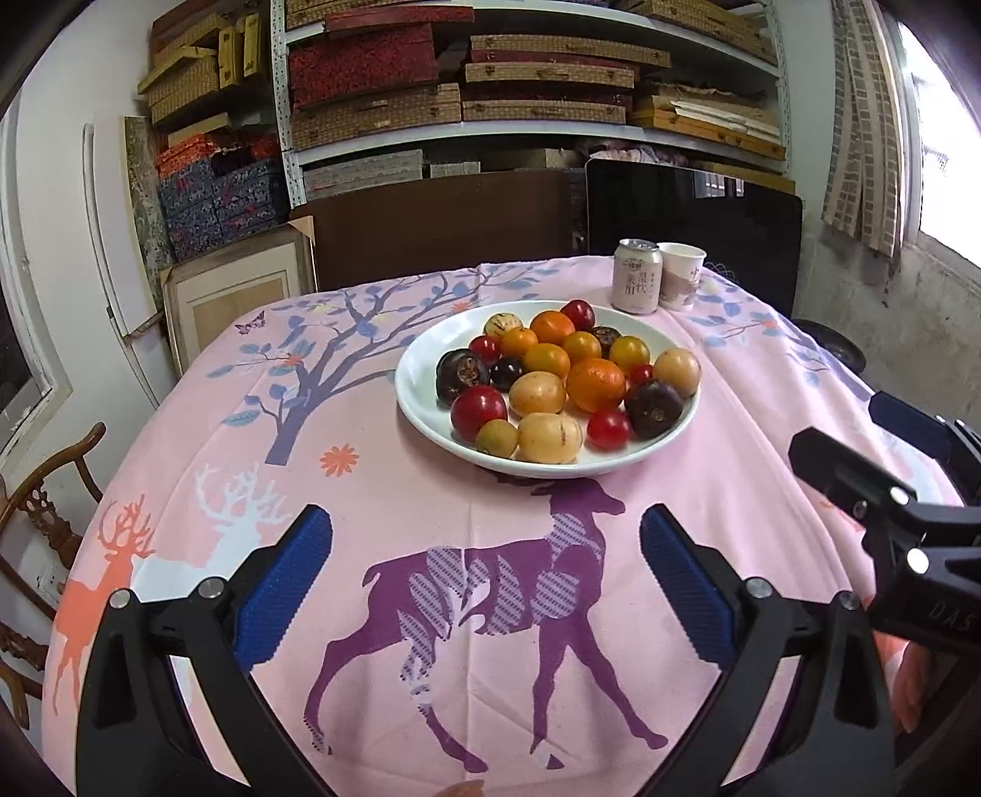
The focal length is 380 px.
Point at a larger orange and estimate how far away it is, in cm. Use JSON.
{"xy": [594, 385], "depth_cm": 26.9}
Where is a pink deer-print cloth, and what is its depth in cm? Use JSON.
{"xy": [488, 629], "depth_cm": 17.2}
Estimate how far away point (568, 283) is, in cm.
53.9
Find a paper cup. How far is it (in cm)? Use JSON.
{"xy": [682, 261], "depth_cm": 41.4}
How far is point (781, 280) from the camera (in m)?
1.103
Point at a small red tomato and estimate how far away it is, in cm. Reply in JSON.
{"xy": [478, 405], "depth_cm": 25.4}
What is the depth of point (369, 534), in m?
0.223
